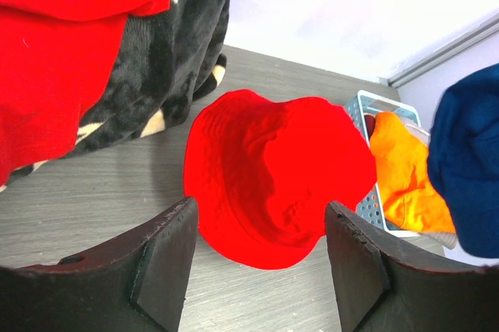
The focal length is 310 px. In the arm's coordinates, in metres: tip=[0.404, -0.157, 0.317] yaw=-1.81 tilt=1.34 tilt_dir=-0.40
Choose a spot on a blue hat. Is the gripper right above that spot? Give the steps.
Blue hat: pixel (495, 146)
Spot straight below the gripper: (135, 265)
Offset right in the picture ≈ 0.297 m
Offset up in the picture ≈ 0.112 m
Picture right, in the arm's axes = (cos(yaw), sin(yaw)) = (cos(-1.81), sin(-1.81)) = (-0.237, -0.972)
Picture up, in the arm's axes = (-sin(yaw), cos(yaw)) = (0.972, -0.237)
Move = offset right · picture right + offset up · picture up = 0.297 · (-0.237, -0.972) + 0.112 · (0.972, -0.237) = (0.038, -0.315) m
Goal = tip + move = (0.404, -0.157) + (0.038, -0.315) = (0.442, -0.472) m
Length of the move = √(0.038² + (-0.315)²) = 0.317 m
Lined up (within 0.02 m)? 0.317 ≥ 0.02, so no
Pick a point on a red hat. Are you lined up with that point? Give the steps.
Red hat: pixel (280, 160)
Spot straight below the gripper: (135, 265)
Offset right in the picture ≈ 0.071 m
Offset up in the picture ≈ 0.075 m
Picture right, in the arm's axes = (cos(yaw), sin(yaw)) = (cos(-1.81), sin(-1.81)) = (-0.237, -0.972)
Picture up, in the arm's axes = (-sin(yaw), cos(yaw)) = (0.972, -0.237)
Move = offset right · picture right + offset up · picture up = 0.071 · (-0.237, -0.972) + 0.075 · (0.972, -0.237) = (0.056, -0.087) m
Goal = tip + move = (0.404, -0.157) + (0.056, -0.087) = (0.460, -0.244) m
Length of the move = √(0.056² + (-0.087)²) = 0.103 m
Lined up (within 0.02 m)? 0.103 ≥ 0.02, so no
